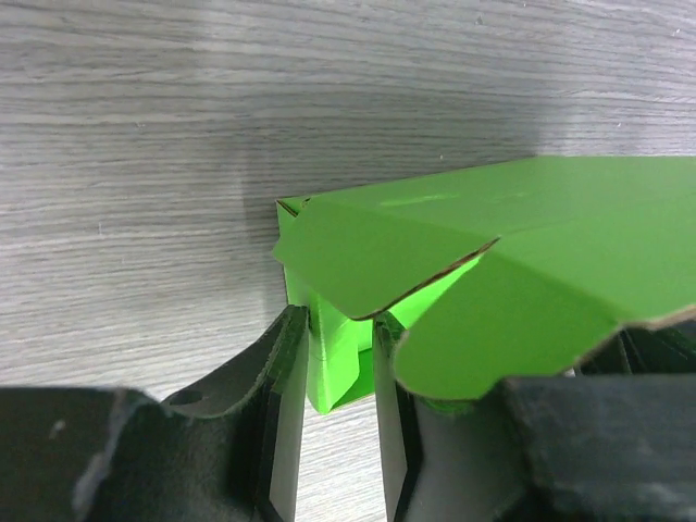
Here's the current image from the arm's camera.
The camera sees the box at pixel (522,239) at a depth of 7.9 cm.
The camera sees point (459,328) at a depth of 7.2 cm.
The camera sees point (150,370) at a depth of 15.9 cm.
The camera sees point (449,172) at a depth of 17.8 cm.
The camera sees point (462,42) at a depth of 16.0 cm.
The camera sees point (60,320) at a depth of 13.9 cm.
